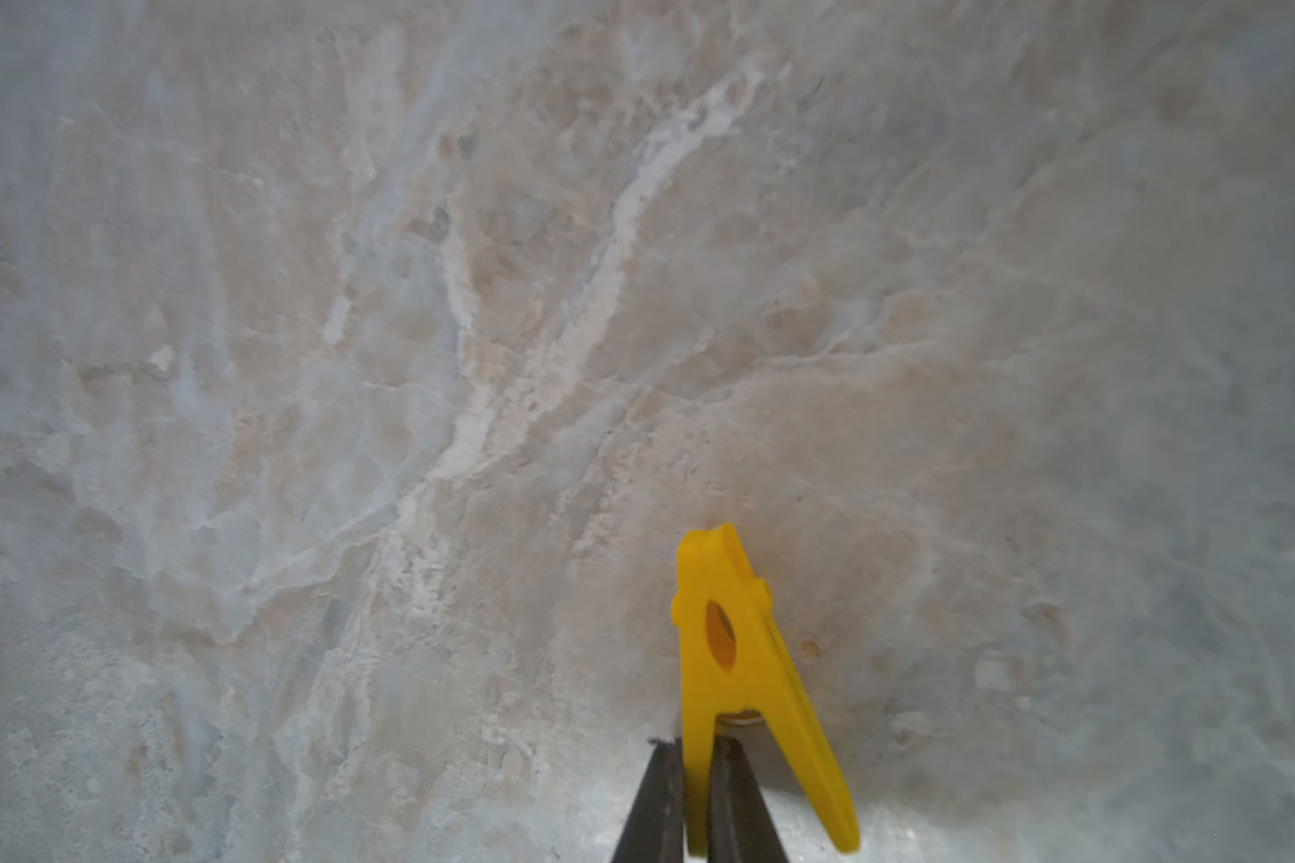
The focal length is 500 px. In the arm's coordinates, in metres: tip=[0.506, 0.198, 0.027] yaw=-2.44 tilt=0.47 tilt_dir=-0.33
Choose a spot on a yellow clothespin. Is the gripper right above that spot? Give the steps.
Yellow clothespin: at (737, 682)
Going straight down, the gripper lands at: (698, 763)
Gap right in the image ≈ 0.008 m
Gap up in the image ≈ 0.019 m
Image right, in the arm's axes = (cos(yaw), sin(yaw)) = (cos(-2.44), sin(-2.44)) = (-0.764, -0.645)
Image up, in the arm's axes = (-sin(yaw), cos(yaw)) = (0.645, -0.764)
Move = gap right × image right + gap up × image up = 0.008 × (-0.764, -0.645) + 0.019 × (0.645, -0.764) = (0.006, -0.020) m
Target = tip + move = (0.506, 0.198) + (0.006, -0.020) = (0.512, 0.178) m
Distance to move = √(0.006² + (-0.020)²) = 0.021 m
Lined up (within 0.02 m)? 0.021 ≥ 0.02, so no
